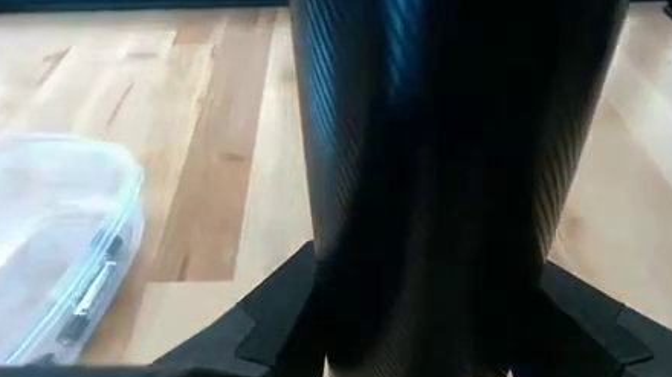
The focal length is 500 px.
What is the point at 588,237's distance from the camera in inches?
10.71

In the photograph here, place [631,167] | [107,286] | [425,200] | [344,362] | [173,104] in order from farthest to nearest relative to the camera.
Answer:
[173,104] > [631,167] > [107,286] > [344,362] > [425,200]

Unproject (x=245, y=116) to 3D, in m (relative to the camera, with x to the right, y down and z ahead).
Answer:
(-0.065, -0.052, 0.361)

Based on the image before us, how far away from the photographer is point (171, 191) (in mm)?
308

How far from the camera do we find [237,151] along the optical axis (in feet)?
1.093

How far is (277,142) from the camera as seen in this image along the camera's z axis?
1.111 feet

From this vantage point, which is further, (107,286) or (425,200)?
(107,286)

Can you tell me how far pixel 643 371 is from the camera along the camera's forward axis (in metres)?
0.055

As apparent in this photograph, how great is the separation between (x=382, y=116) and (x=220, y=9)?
0.472 metres

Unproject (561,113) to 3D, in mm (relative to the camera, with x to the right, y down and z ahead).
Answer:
(28, -9, 59)

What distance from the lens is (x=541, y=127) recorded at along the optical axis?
5.9 centimetres

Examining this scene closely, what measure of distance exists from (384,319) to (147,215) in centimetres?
24.6

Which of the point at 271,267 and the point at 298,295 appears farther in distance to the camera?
the point at 271,267

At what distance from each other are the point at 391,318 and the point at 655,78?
414mm

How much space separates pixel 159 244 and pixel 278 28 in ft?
0.843

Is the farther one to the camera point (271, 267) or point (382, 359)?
point (271, 267)

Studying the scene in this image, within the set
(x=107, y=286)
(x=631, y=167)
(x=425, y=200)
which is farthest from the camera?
(x=631, y=167)

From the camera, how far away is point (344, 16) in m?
0.058

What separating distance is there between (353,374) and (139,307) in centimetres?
19.1

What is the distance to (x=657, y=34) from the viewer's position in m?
0.439

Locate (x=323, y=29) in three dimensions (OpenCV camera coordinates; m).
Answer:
(-0.002, -0.020, 0.061)

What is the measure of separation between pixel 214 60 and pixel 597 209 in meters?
0.315

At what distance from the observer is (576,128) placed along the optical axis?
2.45 inches
